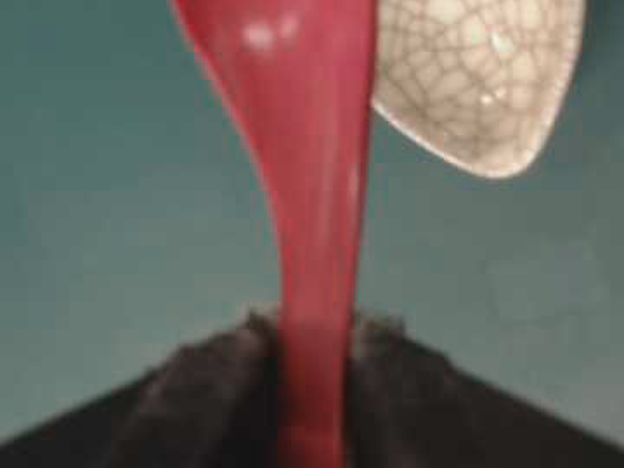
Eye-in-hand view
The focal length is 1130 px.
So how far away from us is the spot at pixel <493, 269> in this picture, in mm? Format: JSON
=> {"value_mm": 304}
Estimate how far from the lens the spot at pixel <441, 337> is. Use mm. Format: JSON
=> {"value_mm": 316}
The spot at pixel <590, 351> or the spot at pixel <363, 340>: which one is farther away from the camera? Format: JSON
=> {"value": "spot at pixel <590, 351>"}
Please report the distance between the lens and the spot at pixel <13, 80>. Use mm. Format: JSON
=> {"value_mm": 331}
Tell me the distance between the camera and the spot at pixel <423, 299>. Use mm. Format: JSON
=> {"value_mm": 313}
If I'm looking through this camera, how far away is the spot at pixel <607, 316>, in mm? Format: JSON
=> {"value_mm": 298}
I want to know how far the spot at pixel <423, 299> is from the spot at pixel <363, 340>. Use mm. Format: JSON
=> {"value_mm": 181}
